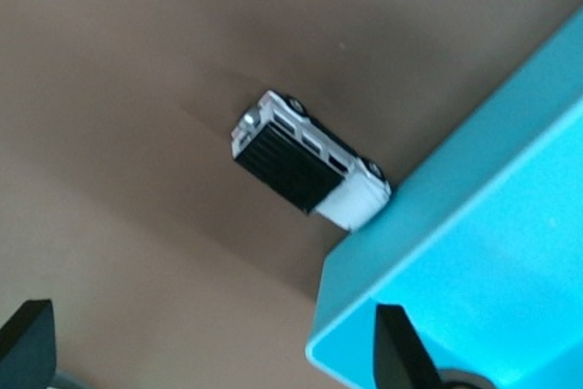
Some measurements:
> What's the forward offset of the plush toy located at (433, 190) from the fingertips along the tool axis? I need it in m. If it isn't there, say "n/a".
n/a
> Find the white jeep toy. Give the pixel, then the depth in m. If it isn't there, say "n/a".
(309, 159), 0.380 meters
